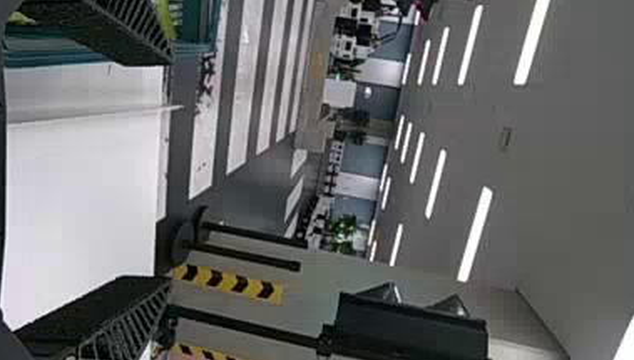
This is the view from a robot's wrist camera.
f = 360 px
Which is nearer to us in this shot, the spot at pixel (561, 138) or the spot at pixel (480, 121)?

The nearer one is the spot at pixel (561, 138).

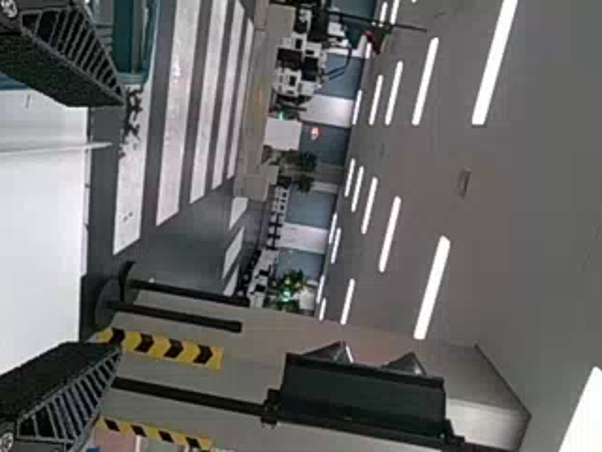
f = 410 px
Which is nearer to us in this shot, the spot at pixel (580, 432) or the spot at pixel (499, 349)?

The nearer one is the spot at pixel (580, 432).

